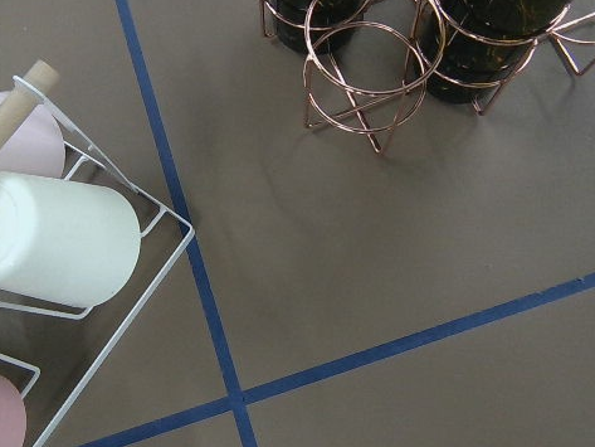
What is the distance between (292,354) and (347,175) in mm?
142

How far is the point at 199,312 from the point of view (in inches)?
16.98

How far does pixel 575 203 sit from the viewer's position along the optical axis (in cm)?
45.4

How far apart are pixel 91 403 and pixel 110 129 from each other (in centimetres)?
21.0

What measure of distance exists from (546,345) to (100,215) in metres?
0.32

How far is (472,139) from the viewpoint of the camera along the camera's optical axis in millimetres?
466

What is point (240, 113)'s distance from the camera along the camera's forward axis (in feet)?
1.54

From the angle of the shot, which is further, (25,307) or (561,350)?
(561,350)

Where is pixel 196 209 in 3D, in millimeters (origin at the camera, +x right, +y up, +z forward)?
(-78, 11, 450)

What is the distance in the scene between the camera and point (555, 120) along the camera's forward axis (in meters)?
0.47

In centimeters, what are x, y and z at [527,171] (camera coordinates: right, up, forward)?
(17.8, 4.0, 46.0)

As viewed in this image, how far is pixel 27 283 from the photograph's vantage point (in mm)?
297

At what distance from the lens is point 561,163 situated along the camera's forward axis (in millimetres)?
462

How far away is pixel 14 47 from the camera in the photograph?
480 mm

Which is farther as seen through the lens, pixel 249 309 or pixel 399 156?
pixel 399 156

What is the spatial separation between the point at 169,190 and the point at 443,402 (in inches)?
10.04

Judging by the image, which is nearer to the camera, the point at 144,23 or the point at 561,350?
the point at 561,350

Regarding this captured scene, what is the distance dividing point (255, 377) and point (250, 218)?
11.7 centimetres

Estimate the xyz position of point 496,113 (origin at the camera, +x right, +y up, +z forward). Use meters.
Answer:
(0.158, 0.087, 0.471)

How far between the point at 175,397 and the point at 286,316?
9.7 centimetres

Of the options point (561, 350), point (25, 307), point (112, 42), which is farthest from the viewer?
point (112, 42)

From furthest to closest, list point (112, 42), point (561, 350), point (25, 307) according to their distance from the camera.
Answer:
point (112, 42)
point (561, 350)
point (25, 307)

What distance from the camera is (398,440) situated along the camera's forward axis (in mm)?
413
